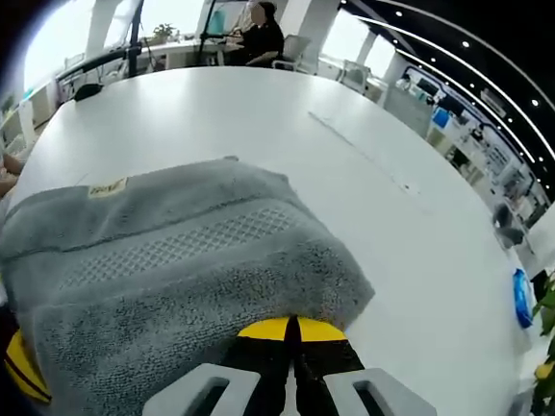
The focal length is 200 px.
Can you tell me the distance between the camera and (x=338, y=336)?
7.6 cm

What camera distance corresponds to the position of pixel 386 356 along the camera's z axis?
0.107 m

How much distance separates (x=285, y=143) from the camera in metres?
0.262

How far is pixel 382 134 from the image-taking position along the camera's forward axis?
1.428 feet

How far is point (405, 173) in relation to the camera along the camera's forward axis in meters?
0.320

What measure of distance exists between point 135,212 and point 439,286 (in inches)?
11.74

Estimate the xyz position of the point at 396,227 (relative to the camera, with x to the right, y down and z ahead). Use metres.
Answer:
(0.139, 0.021, 0.208)

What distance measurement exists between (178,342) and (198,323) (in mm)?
16

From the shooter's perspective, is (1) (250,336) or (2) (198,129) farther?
(2) (198,129)

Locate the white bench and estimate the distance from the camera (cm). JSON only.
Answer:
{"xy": [263, 121], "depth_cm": 29.6}

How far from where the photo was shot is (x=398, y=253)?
0.599 feet

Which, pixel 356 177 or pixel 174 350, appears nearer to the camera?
pixel 174 350

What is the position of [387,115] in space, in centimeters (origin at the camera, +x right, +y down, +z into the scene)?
(41.0, -36.2, 64.1)

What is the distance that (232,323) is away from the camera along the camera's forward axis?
0.089 m

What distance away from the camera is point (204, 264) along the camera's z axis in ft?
0.335

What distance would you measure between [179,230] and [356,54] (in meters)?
5.518

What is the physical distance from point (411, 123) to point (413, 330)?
1.470 metres

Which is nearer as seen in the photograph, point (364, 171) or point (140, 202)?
point (140, 202)
